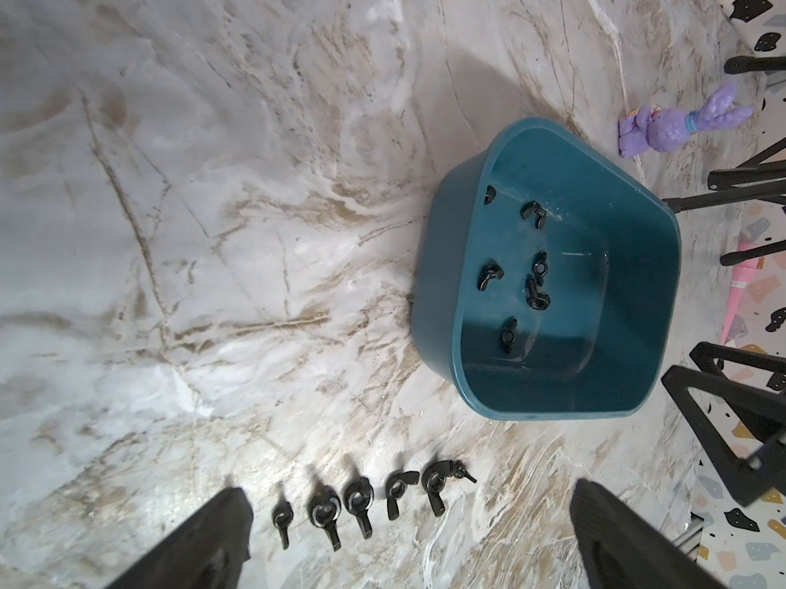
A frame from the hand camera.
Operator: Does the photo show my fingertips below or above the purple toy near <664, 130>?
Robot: below
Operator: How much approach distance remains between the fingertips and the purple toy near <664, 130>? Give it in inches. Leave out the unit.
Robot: 10.6
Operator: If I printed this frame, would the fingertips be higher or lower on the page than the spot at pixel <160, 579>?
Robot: higher
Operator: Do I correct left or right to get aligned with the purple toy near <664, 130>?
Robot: right
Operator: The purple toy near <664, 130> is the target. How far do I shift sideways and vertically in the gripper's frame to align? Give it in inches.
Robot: right: 8.8, then up: 3.5
